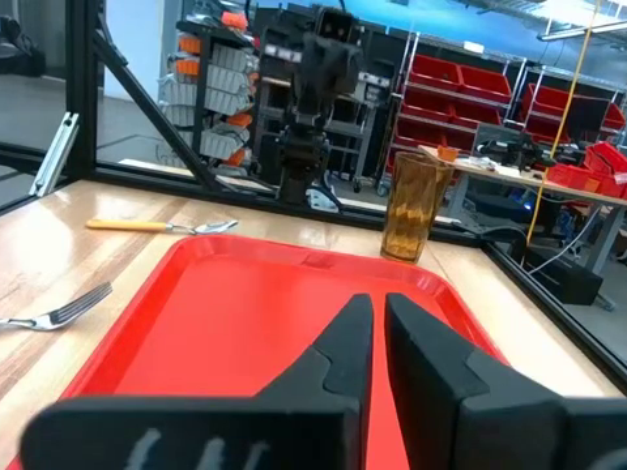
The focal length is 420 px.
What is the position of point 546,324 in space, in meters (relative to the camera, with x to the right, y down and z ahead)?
(0.298, 0.114, 0.519)

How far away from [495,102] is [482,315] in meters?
3.706

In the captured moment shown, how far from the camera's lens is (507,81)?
3720mm

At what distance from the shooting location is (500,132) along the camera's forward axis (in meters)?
2.757

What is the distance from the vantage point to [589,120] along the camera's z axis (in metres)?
3.361

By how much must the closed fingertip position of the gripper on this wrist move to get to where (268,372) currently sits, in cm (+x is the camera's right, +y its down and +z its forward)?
(-5.3, 9.4, 23.9)

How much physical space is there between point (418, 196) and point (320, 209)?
197 mm

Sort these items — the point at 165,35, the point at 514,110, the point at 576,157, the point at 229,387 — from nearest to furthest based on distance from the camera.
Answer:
the point at 229,387, the point at 576,157, the point at 514,110, the point at 165,35

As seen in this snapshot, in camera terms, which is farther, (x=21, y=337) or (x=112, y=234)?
(x=112, y=234)

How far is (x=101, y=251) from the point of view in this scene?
1.615ft

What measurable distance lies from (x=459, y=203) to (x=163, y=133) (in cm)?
252.4

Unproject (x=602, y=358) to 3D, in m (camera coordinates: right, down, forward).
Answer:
(0.323, 0.138, 0.449)

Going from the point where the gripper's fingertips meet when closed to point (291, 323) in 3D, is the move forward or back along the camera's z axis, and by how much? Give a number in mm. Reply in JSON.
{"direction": "forward", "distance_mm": 314}

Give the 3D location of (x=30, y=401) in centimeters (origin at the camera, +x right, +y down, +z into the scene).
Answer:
(-18.4, 10.8, 28.2)

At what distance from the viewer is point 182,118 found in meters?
2.659

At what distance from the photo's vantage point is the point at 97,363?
294 millimetres

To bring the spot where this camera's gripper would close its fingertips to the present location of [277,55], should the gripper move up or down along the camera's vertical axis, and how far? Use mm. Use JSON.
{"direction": "up", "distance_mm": 241}

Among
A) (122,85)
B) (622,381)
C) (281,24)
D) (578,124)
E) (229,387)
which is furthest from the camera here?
(578,124)

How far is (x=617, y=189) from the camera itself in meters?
2.430

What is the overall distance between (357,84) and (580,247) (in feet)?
11.551

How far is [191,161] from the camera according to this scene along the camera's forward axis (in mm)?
704

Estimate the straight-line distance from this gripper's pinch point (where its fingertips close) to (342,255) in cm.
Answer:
45.0

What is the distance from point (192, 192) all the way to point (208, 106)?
209.7 cm

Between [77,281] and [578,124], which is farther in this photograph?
[578,124]

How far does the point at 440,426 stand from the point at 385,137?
4044 millimetres

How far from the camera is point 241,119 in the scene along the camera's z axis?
9.830 ft
